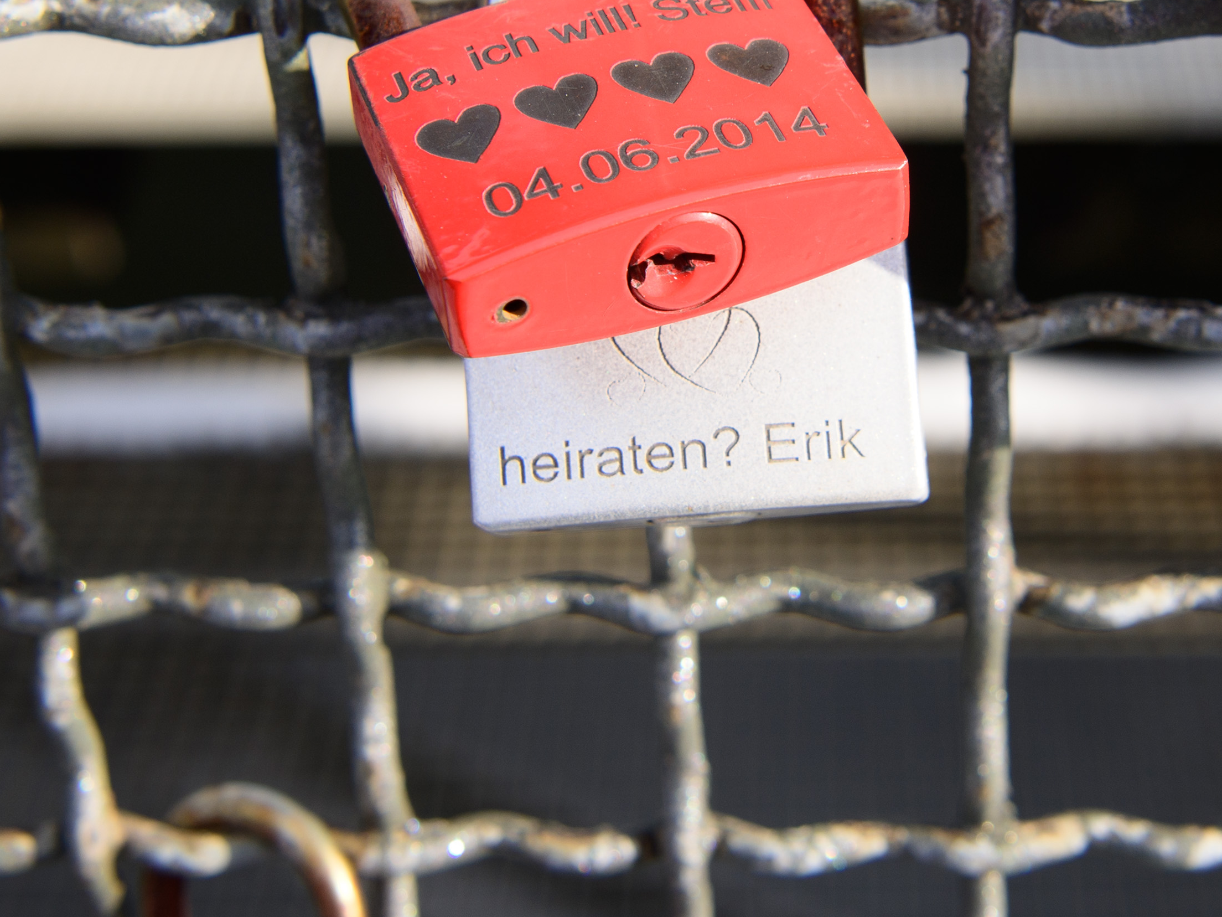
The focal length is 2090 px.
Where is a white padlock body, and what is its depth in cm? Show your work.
Location: (709, 410)
Edge pixels: (470, 459), (917, 374)
Apparent span = √((917 - 470)² + (459 - 374)²) = 455 px
Actual span ≈ 4.4 cm
Depth = focal length × actual span / apparent span = 2090 × 4.4 / 455 = 20.2 cm
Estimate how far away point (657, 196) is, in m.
0.180
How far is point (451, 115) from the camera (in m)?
0.187
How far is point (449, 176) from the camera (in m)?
0.183
